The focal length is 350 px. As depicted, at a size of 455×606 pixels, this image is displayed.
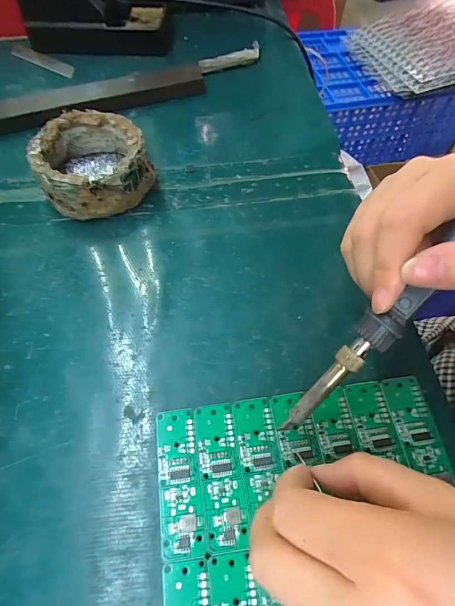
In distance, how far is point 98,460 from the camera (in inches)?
7.71

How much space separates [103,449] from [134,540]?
4.9 cm

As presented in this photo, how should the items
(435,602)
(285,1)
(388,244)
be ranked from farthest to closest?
1. (285,1)
2. (388,244)
3. (435,602)

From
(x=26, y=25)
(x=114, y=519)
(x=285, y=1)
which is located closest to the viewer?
(x=114, y=519)

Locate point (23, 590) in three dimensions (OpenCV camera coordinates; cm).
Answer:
(-9.8, 13.8, 16.8)

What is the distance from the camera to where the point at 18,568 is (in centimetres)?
17.2

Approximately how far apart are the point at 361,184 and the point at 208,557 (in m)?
0.902

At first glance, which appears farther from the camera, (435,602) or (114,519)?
(114,519)

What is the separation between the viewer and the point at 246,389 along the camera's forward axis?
0.216 m

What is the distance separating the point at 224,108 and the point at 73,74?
0.169 metres

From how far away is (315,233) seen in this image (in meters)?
0.272

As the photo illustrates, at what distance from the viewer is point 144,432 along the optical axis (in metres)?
0.203

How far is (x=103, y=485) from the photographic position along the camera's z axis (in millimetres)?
190

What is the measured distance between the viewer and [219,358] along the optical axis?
22.5 cm

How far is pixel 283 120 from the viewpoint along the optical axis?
33.9 centimetres

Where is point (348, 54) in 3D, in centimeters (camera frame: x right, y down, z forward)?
(33.6, -69.1, 97.5)

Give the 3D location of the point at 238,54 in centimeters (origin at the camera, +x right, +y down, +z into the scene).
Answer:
(1.2, -27.0, 38.0)

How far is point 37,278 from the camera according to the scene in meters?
0.253

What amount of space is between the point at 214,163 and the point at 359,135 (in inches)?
32.33

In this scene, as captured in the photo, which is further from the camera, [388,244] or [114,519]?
[114,519]

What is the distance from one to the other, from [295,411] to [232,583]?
0.268 ft

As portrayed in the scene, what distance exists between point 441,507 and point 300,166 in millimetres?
267

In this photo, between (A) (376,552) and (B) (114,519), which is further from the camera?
(B) (114,519)
